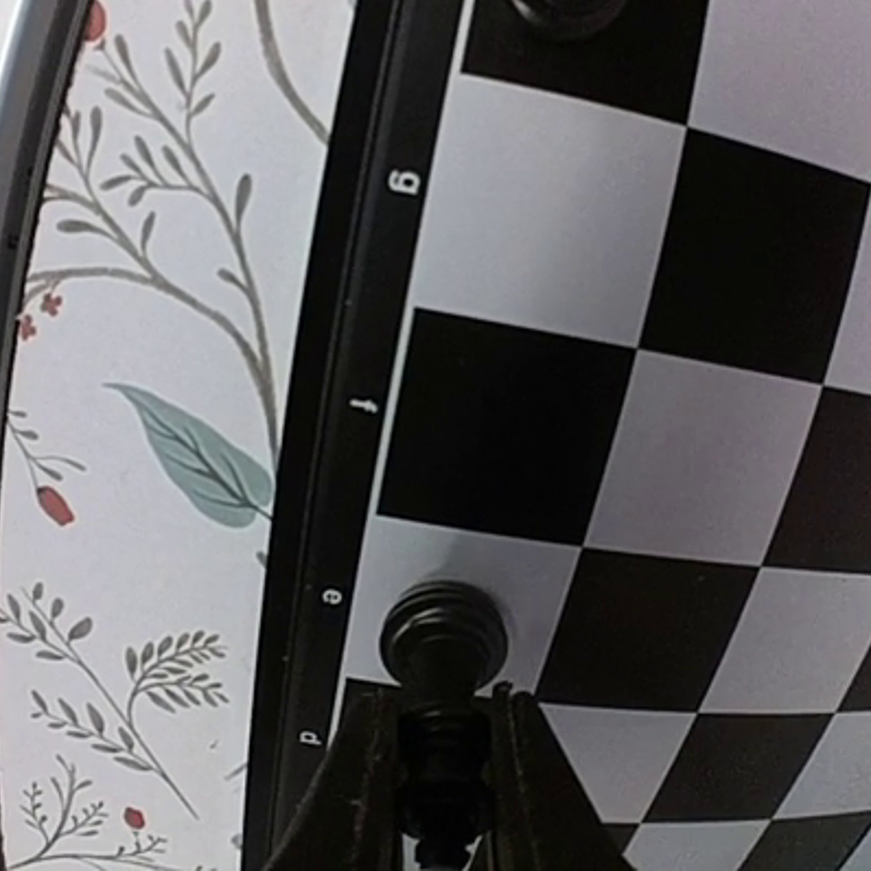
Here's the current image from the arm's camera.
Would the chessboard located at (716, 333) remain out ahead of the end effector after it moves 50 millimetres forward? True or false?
false
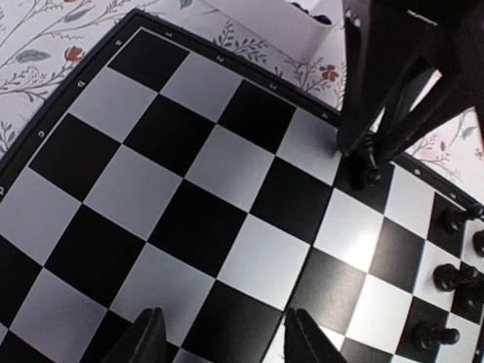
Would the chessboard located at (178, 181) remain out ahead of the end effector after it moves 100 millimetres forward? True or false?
false
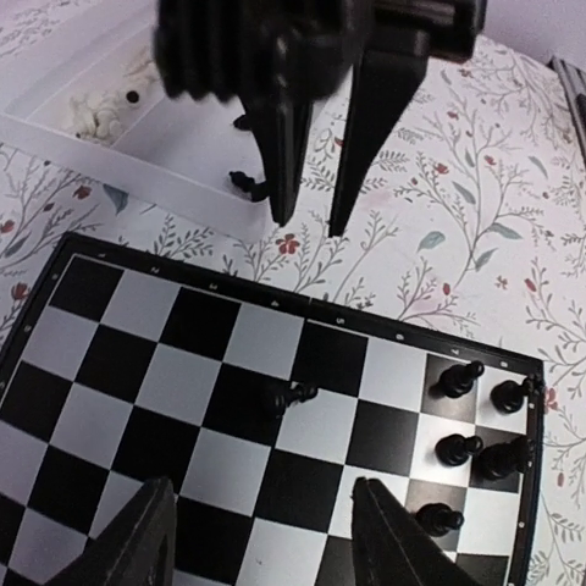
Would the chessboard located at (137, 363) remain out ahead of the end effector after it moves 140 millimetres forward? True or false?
false
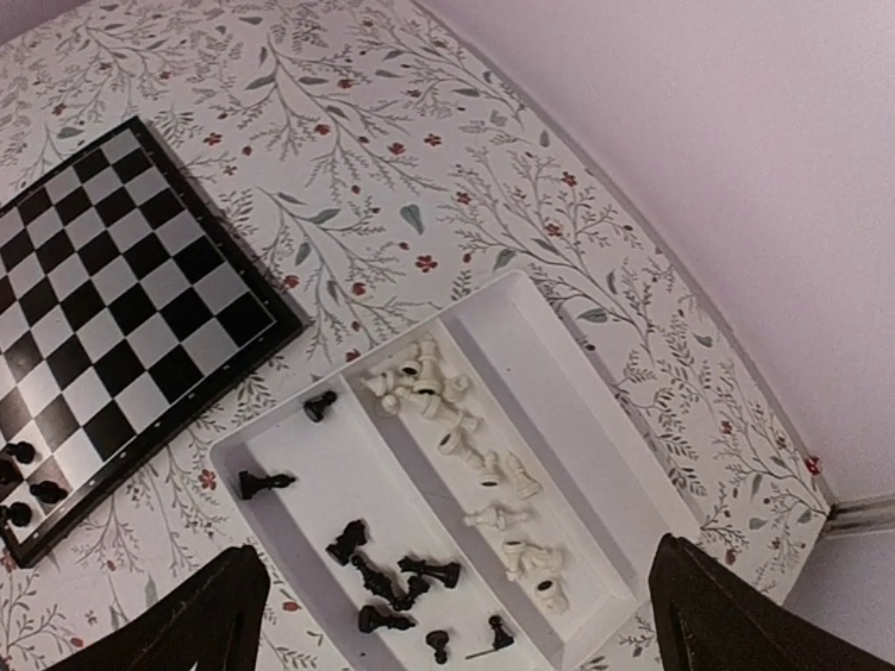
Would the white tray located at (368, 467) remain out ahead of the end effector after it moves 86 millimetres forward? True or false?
true
